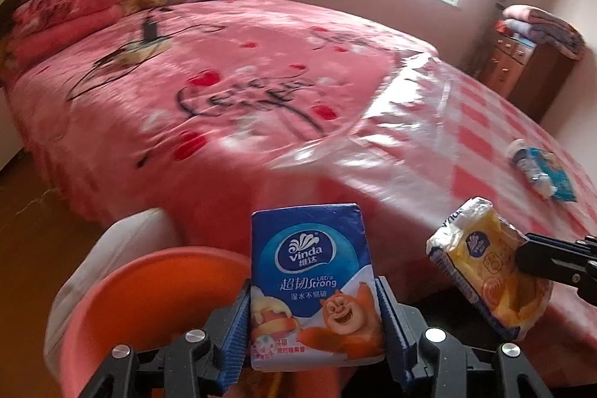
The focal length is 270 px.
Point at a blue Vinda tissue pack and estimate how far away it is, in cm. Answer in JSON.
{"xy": [314, 281], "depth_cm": 10.4}
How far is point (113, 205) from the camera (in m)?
0.375
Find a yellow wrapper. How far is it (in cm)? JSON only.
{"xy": [488, 268], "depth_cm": 11.8}
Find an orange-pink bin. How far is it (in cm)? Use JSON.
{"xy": [145, 303], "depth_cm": 20.1}
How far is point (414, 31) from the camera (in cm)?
198.0
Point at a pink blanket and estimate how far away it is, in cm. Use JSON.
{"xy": [232, 77], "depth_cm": 48.3}
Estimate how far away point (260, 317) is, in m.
0.097
